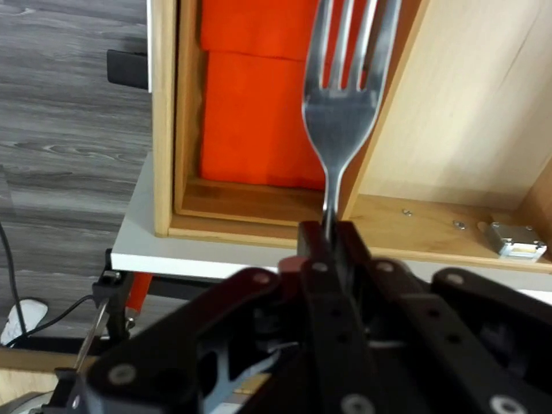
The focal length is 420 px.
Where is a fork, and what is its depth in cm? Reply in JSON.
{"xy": [338, 108], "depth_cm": 15.5}
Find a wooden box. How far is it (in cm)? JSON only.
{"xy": [489, 150], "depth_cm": 40.6}
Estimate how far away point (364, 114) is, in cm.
15.5
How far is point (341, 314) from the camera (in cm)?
9.7
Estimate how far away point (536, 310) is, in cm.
10.6
